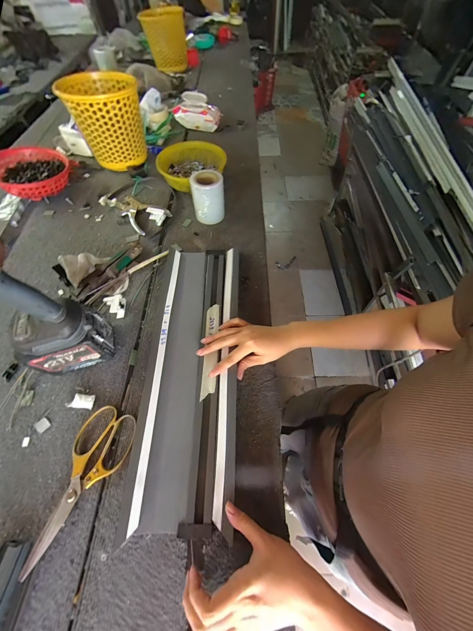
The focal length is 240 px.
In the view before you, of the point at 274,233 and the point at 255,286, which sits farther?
the point at 274,233

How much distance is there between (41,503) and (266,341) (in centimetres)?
39.6

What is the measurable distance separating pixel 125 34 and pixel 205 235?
189.9cm

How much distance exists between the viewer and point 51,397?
426 mm

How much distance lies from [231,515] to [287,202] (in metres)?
2.761

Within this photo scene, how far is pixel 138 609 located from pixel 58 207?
86.3 cm

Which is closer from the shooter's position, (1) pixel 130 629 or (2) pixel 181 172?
(1) pixel 130 629

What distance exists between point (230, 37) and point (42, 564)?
279.6 cm

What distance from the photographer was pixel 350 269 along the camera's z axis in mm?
1879

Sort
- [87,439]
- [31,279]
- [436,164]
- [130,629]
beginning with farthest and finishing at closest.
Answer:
[436,164] → [31,279] → [87,439] → [130,629]

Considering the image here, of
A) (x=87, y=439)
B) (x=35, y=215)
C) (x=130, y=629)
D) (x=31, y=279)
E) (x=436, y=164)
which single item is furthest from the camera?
(x=436, y=164)

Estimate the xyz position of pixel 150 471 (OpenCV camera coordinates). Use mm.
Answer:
(-121, 218, 352)

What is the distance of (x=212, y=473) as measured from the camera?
1.152 ft

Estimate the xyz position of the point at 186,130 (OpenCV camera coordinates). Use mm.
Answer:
(-199, -737, 918)

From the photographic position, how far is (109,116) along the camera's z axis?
24.62 inches

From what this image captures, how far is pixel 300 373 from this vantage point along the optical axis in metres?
1.547

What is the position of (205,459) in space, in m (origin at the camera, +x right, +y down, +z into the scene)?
(-0.045, 0.209, 0.361)

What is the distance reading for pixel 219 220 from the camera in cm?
61.2

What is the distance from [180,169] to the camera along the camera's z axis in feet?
2.393

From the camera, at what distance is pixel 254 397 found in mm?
416

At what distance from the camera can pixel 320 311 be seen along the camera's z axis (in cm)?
177.9

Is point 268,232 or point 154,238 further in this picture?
point 268,232

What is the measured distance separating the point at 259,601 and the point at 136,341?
390mm
